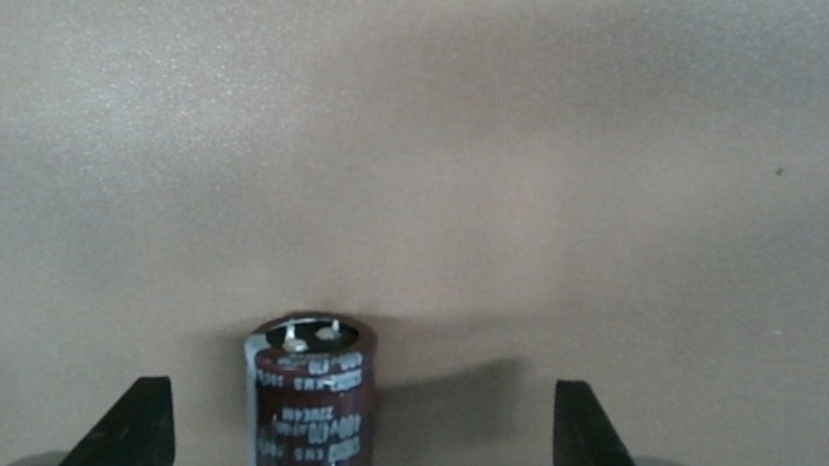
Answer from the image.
Question: Estimate the camera's range to the dark brown capacitor. Report lengths in meters. Format: JSON
Answer: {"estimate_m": 0.139}

Question: My fingers vs the dark brown capacitor: how far apart, left to right (meters)? Format: JSON Count right as positive.
Answer: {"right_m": -0.009}

